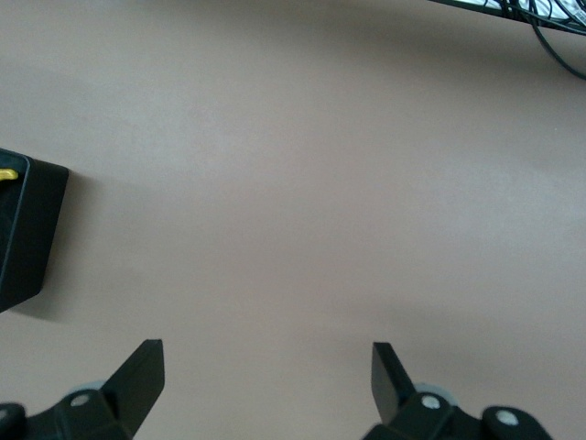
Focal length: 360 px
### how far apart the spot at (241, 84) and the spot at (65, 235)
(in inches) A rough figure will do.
I'd say 15 in.

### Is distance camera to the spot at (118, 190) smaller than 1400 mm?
Yes

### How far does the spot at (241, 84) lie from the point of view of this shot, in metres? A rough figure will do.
About 0.58 m from the camera.

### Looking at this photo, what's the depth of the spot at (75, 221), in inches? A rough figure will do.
23 in from the camera.

